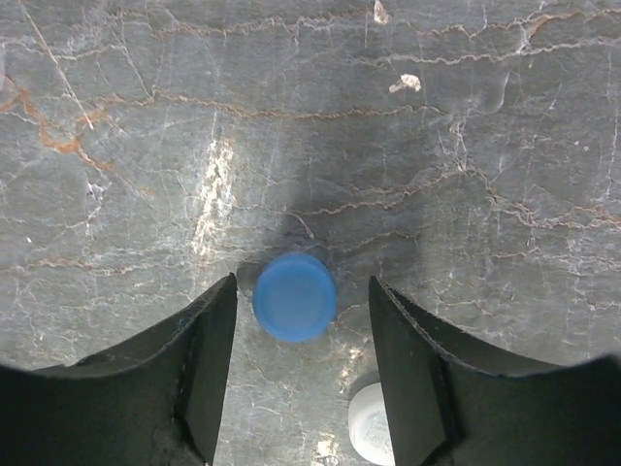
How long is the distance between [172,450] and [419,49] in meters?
0.140

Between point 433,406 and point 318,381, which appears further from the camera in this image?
point 318,381

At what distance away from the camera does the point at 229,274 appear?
15.6cm

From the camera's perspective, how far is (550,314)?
0.490 ft

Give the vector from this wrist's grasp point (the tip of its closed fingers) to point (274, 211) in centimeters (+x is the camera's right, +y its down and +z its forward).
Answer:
(-1.2, -3.0, 0.0)

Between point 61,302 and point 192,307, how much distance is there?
9.1cm

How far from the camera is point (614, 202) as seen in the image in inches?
5.46

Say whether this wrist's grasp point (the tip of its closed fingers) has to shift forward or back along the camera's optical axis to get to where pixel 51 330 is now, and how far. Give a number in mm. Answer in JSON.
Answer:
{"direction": "forward", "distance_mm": 19}

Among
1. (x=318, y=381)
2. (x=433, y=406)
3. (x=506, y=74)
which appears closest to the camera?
(x=433, y=406)

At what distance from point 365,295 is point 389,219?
3.2 centimetres

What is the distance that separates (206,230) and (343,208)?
0.056 m

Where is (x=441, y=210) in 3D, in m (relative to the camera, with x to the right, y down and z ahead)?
(0.051, -0.009, 0.144)

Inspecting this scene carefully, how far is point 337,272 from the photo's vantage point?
153mm

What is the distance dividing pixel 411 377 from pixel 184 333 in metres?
0.056

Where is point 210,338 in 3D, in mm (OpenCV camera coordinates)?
(-28, 29, 106)

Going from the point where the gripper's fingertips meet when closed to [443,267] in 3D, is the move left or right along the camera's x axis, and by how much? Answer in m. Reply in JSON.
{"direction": "right", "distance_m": 0.055}

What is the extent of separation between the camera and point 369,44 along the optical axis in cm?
13.4

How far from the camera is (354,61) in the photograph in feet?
0.444

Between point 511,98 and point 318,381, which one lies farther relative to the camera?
point 318,381

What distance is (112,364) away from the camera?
7.1 centimetres

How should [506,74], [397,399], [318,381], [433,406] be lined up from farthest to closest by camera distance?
[318,381]
[506,74]
[397,399]
[433,406]

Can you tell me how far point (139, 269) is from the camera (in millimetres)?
159

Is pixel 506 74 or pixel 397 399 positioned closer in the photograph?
pixel 397 399

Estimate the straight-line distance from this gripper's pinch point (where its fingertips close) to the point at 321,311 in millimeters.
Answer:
15

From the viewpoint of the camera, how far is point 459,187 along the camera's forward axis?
0.142m

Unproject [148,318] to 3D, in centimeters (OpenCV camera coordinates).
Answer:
(-6.9, 3.7, 16.3)
